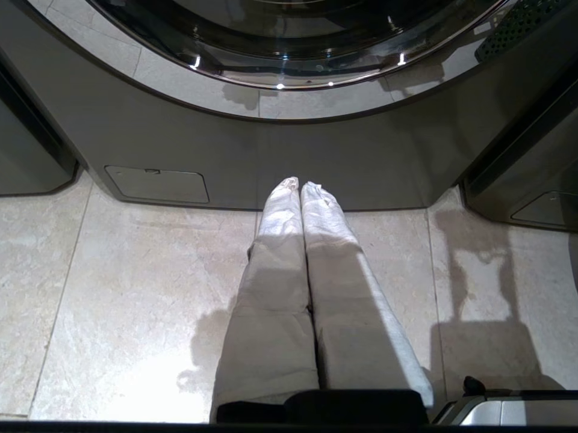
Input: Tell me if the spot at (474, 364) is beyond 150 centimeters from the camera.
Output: no
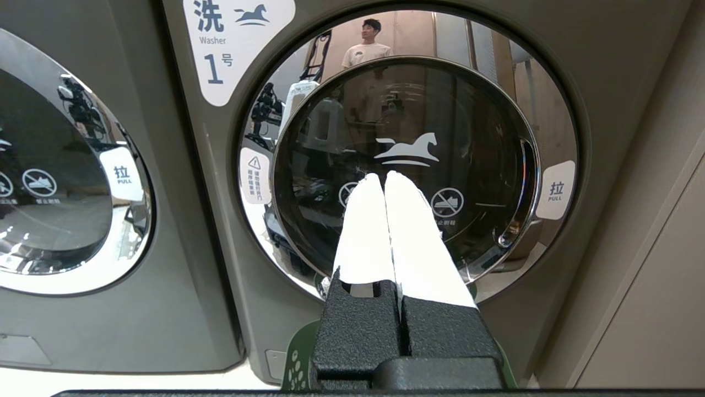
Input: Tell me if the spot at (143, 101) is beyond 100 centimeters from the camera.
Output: no
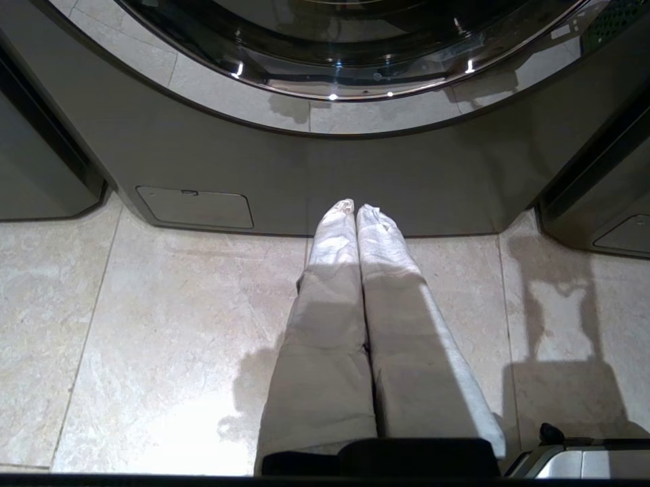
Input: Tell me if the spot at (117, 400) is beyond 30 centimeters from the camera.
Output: yes
